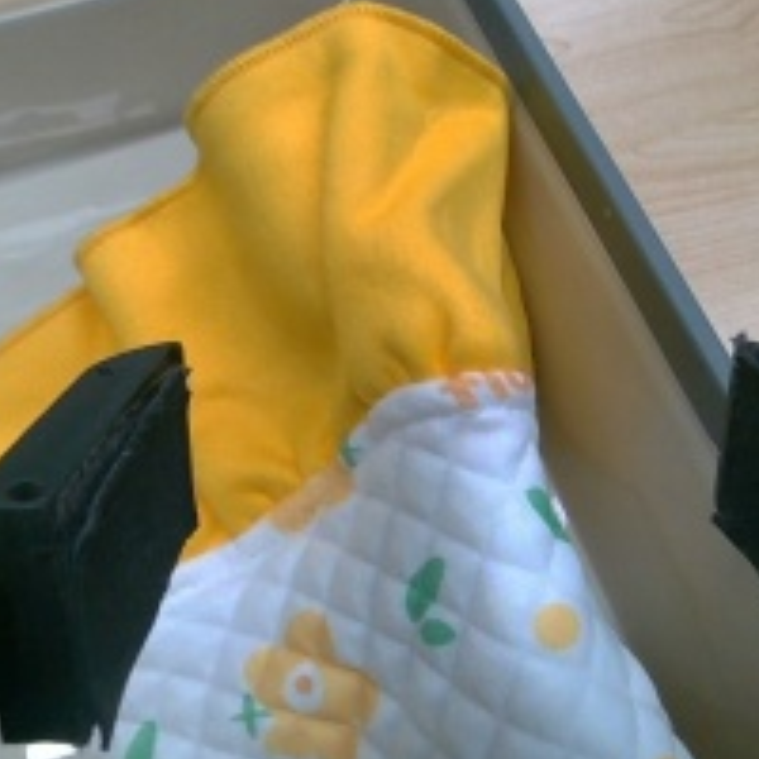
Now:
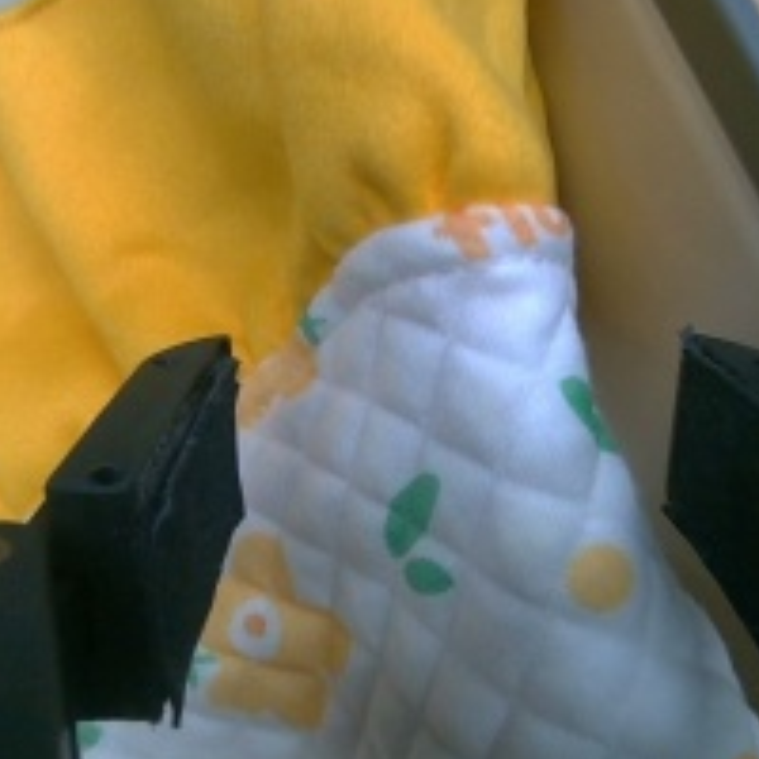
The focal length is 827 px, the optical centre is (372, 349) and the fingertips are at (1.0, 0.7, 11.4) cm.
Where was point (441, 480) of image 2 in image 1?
[445, 561]
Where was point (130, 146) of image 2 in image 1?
[209, 316]
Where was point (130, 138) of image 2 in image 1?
[209, 311]
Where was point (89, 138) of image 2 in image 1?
[178, 311]
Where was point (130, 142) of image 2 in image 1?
[209, 314]
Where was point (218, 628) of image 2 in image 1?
[270, 687]
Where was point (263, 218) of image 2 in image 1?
[310, 371]
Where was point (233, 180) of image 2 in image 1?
[288, 344]
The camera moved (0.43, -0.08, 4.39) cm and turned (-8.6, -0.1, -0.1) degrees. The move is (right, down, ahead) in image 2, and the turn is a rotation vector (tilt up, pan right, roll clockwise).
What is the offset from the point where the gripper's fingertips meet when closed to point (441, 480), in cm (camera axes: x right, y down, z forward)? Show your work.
In image 1: (445, 561)
Lens distortion: small
Corrected for the turn = (445, 561) rotated by (8.6, 0.1, 0.1) degrees = (444, 433)
Shift in y = 433 − 480 = -47 px
Pixels from centre = 433 − 349 = 84 px
Depth = (focal length × move down − pixels from centre × move ahead) / shift = (827 × (-0.08) − 84 × 4.39) / (-47) = (-66.16 − 368.76) / (-47) = -434.92 / (-47) = 9.3 cm
Right of the camera = (x − centre x) × depth / focal length = (441 − 372) × 9.3 / 827 = 0.8 cm
Down from the camera = (y − centre y) × depth / focal length = (480 − 349) × 9.3 / 827 = 1.5 cm
Offset = (right, down, depth) − fingertips = (0.8, 1.5, 9.3) − (1.0, 0.7, 11.4) = (-0.2, 0.8, -2.1) cm
Between the fingers? yes
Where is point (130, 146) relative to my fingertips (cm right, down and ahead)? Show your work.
In image 1: (209, 316)
Lens distortion: small
Corrected for the turn = (209, 316) rotated by (8.6, 0.1, 0.1) degrees = (208, 190)
Shift in x = 208 − 130 = 78 px
Pixels from centre = 208 − 372 = -164 px
Depth = (focal length × move right − pixels from centre × move ahead) / shift = (827 × 0.43 − (-164) × 4.39) / 78 = (355.61 − (-719.96)) / 78 = 1075.57 / 78 = 13.8 cm
Right of the camera = (x − centre x) × depth / focal length = (130 − 372) × 13.8 / 827 = -4.0 cm
Down from the camera = (y − centre y) × depth / focal length = (146 − 349) × 13.8 / 827 = -3.4 cm
Offset = (right, down, depth) − fingertips = (-4.0, -3.4, 13.8) − (1.0, 0.7, 11.4) = (-5.0, -4.1, 2.4) cm
Between the fingers? no
